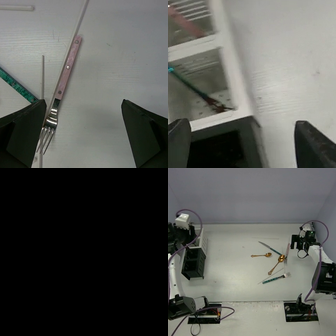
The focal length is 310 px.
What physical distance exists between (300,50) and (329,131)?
13.1cm

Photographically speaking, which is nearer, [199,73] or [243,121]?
[243,121]

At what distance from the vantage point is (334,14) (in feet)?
1.592

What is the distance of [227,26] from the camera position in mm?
355

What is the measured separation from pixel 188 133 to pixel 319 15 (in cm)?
39.1

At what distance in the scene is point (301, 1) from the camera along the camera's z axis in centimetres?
49.7

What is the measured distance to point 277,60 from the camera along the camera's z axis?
1.560 feet

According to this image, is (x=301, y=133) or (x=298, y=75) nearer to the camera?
(x=301, y=133)

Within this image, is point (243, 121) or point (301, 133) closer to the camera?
point (301, 133)

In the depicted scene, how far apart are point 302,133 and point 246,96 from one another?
8.25 inches

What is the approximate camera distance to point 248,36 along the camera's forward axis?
19.31 inches

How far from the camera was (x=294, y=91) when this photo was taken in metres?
0.461

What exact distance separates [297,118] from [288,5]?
18.3 cm

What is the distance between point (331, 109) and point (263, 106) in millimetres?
100

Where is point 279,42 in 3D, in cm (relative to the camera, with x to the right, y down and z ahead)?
(4.3, -6.5, 48.3)

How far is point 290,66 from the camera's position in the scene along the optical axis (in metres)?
0.471

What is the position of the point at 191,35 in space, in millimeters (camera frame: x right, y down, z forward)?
(-80, -64, 409)

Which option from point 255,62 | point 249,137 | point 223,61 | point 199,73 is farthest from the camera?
point 255,62

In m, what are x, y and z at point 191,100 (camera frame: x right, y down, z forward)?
(-0.088, 0.024, 0.442)

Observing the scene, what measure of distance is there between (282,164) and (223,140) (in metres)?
0.132

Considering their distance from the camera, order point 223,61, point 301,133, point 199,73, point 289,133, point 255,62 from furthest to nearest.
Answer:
point 255,62, point 289,133, point 199,73, point 223,61, point 301,133

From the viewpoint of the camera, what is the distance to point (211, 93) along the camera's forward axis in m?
0.454

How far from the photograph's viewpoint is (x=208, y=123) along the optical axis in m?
0.328
